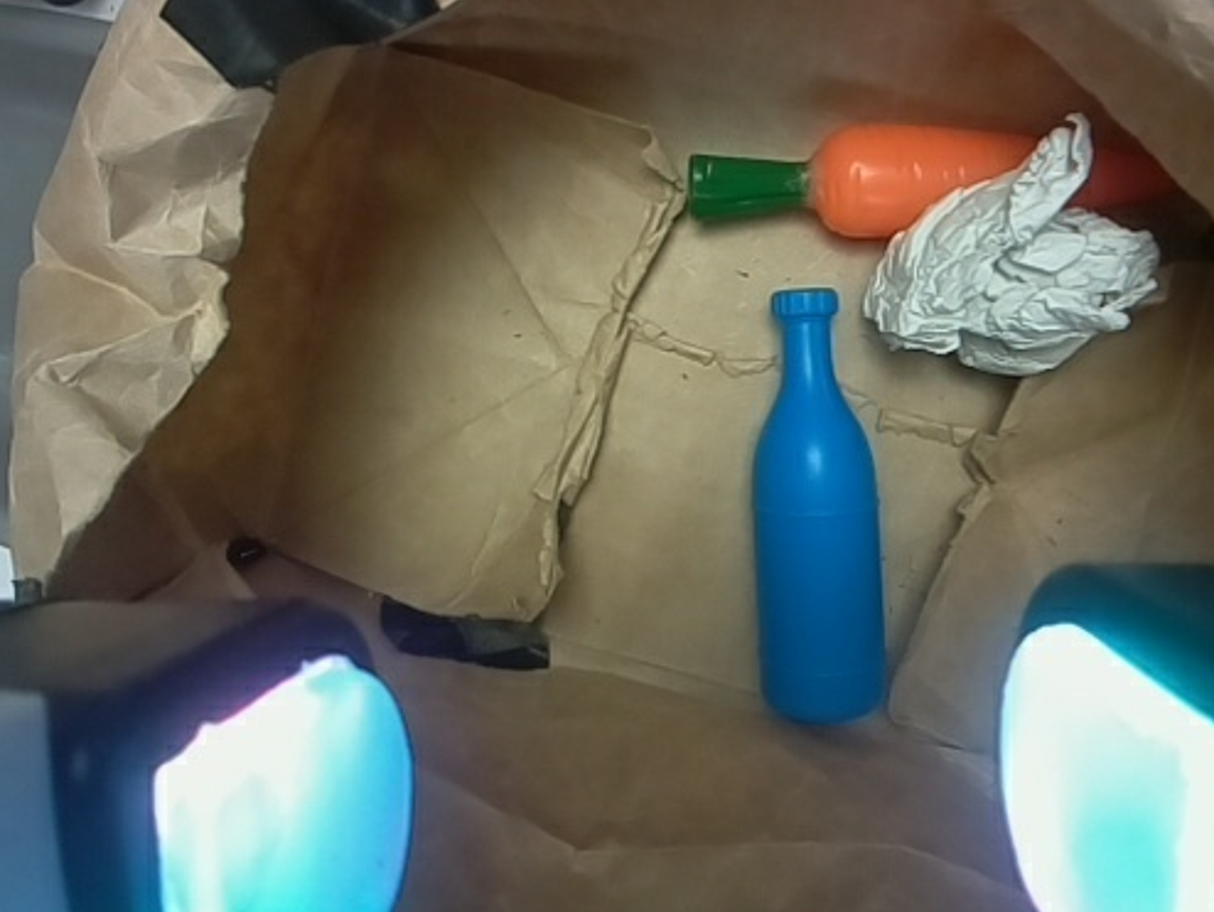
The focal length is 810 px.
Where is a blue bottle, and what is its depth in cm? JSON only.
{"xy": [814, 487], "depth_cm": 20.6}
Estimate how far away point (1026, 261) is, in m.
0.174
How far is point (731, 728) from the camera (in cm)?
20.9
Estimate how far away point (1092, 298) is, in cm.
17.0
